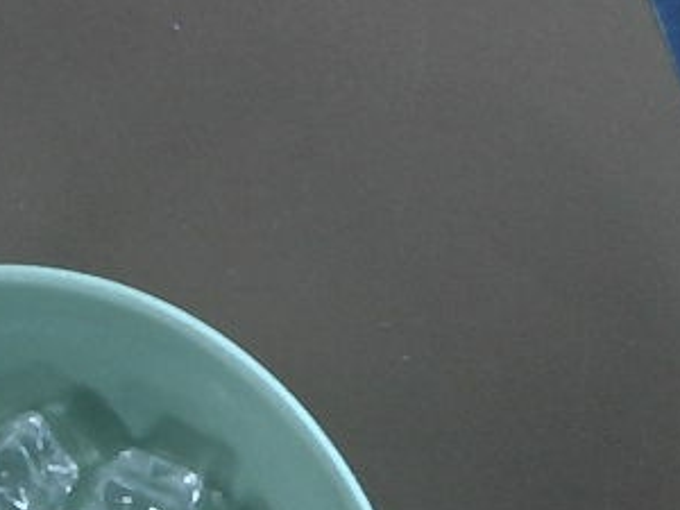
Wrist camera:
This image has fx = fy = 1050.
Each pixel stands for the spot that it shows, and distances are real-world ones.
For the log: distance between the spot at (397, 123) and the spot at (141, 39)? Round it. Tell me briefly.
About 0.06 m.
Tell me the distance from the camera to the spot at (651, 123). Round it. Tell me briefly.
0.21 m from the camera.
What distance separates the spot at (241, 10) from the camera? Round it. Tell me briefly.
Close to 0.22 m.
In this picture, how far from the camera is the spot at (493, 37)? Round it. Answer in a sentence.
It's about 0.22 m away.
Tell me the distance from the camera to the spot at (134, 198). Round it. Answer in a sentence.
Its depth is about 0.22 m.
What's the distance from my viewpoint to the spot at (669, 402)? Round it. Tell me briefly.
Around 0.21 m.
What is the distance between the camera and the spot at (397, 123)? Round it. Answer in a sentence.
It's about 0.22 m away.
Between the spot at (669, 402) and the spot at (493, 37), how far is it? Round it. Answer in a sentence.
My estimate is 0.08 m.
